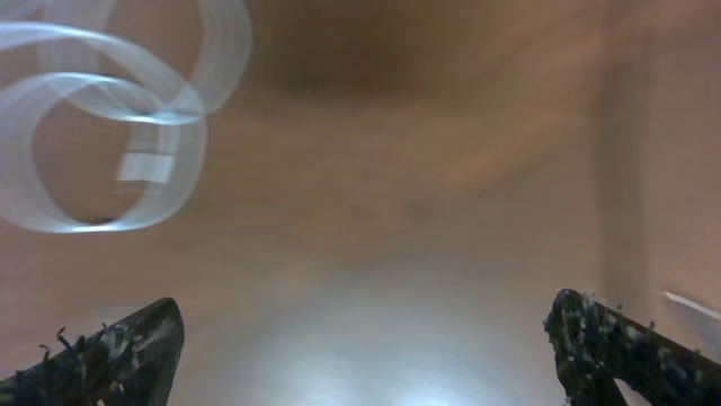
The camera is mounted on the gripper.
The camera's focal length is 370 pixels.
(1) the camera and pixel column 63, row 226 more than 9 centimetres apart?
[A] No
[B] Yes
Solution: B
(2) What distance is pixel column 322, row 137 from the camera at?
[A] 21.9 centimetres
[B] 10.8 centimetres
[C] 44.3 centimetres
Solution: A
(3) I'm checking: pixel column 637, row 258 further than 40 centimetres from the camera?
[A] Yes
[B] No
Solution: B
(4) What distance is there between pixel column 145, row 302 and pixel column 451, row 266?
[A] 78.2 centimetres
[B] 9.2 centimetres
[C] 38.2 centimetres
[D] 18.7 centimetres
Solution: D
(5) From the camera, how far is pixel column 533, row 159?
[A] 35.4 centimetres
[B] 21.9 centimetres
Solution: B
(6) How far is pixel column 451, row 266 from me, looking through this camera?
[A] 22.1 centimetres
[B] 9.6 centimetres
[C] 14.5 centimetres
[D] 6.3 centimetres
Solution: A
